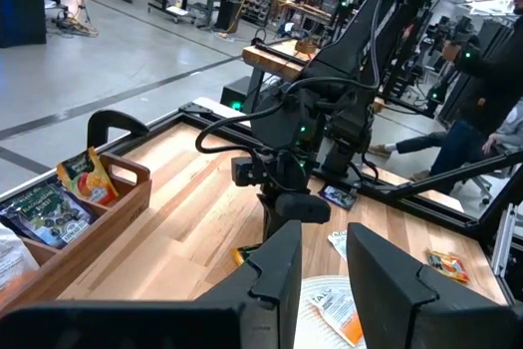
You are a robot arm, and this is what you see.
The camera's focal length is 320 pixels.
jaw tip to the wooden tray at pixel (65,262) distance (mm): 324
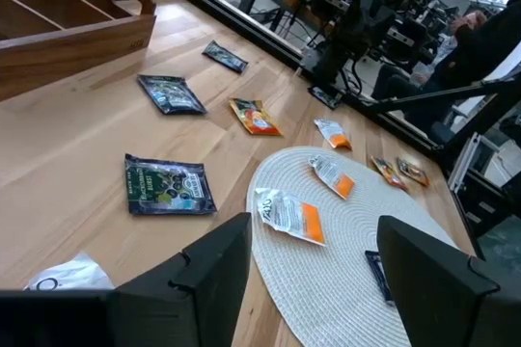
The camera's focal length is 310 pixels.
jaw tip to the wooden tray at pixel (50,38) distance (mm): 312
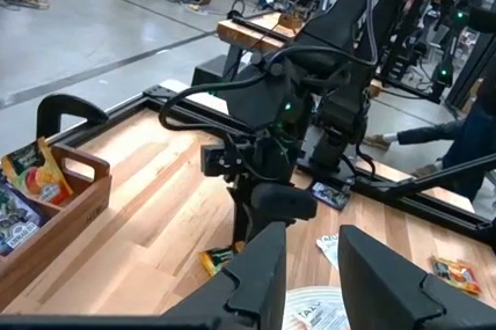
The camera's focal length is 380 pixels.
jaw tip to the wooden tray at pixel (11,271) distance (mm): 324
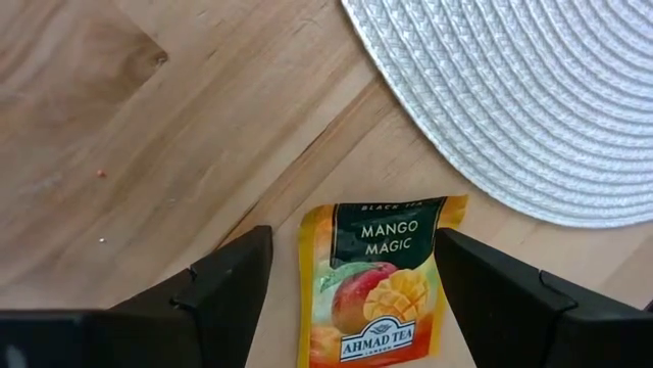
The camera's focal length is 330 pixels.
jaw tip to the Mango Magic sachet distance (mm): 17
